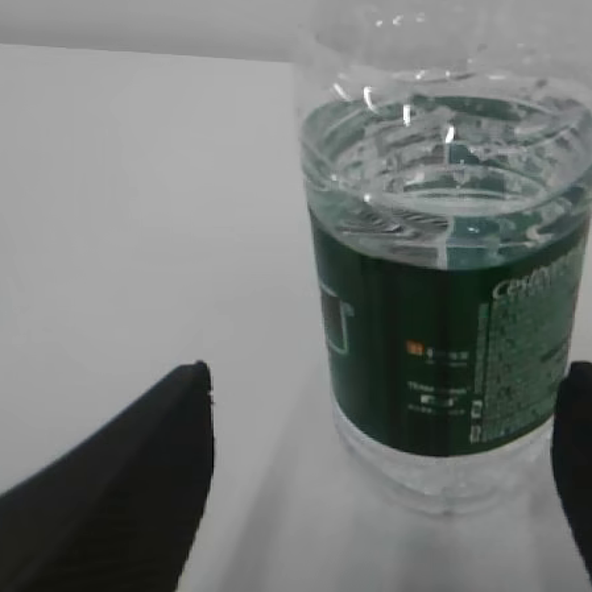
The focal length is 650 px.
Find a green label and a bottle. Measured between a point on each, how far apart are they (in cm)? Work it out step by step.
Green label: at (448, 360), depth ≈ 12.6 cm
Bottle: at (418, 241), depth ≈ 11.3 cm
Offset in the image plane ≈ 2.4 cm
Depth offset = 12.6 - 11.3 = 1.3 cm
Distance = sqrt(offset in the image plane^2 + depth offset^2) = sqrt(2.4^2 + 1.3^2) = 2.7 cm
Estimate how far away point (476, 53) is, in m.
0.393
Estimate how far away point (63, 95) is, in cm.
37.5
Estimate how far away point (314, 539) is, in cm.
15.8
